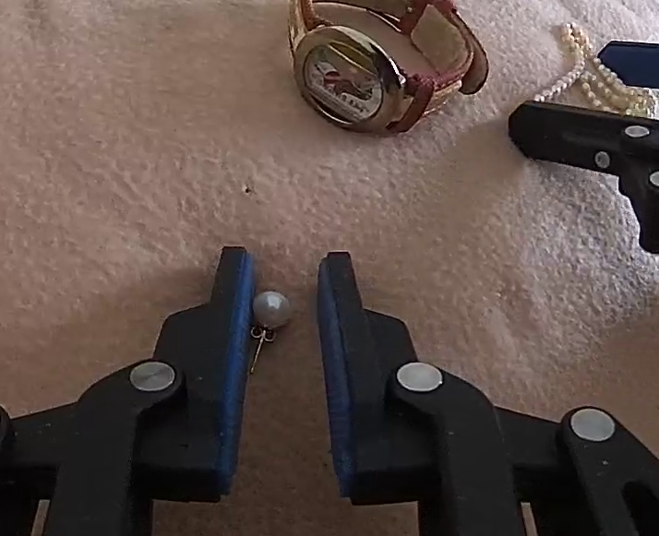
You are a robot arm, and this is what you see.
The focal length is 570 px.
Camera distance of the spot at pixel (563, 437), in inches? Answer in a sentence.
The camera is separated from the spot at pixel (563, 437) by 2.9 in.
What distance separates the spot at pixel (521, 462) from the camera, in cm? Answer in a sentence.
From the viewpoint of this photo, the spot at pixel (521, 462) is 7.4 cm away.
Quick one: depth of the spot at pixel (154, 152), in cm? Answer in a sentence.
The distance from the camera to the spot at pixel (154, 152) is 13.0 cm.
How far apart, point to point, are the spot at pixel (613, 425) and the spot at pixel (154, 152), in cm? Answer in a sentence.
The 3D distance between the spot at pixel (613, 425) and the spot at pixel (154, 152) comes to 11.3 cm.
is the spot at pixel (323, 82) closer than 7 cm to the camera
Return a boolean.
false
